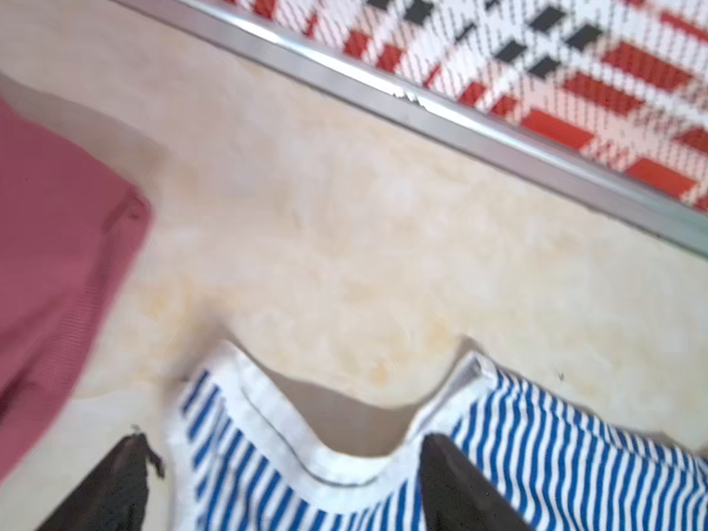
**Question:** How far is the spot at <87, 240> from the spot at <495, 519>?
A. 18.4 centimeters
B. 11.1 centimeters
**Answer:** A

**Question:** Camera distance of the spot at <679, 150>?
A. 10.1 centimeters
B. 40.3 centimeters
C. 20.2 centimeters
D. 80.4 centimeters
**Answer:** B

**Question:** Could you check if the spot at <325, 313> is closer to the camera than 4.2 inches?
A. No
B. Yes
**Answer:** A

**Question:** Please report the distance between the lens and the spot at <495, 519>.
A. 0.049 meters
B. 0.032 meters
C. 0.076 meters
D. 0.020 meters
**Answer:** C

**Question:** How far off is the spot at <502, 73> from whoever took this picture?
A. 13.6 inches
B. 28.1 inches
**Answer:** A

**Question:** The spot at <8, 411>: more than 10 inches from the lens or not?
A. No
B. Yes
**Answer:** A

